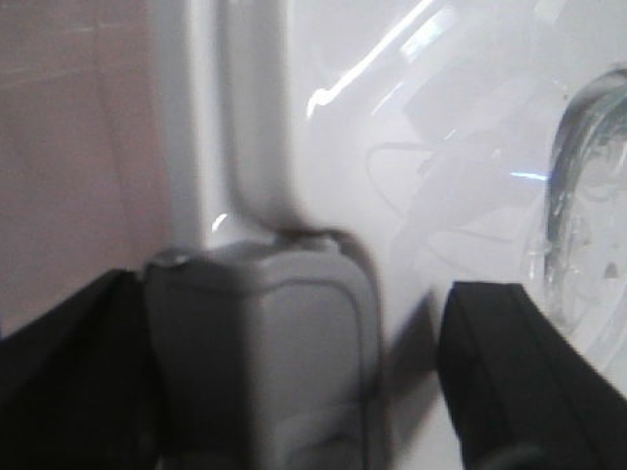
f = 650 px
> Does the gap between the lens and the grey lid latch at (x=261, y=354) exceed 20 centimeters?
No.
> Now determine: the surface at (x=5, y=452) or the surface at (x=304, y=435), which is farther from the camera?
The surface at (x=304, y=435).
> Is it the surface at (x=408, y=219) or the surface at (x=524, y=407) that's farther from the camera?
The surface at (x=408, y=219).
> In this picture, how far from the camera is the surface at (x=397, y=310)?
11.8 centimeters.
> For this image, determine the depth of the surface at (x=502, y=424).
7.9 centimeters.
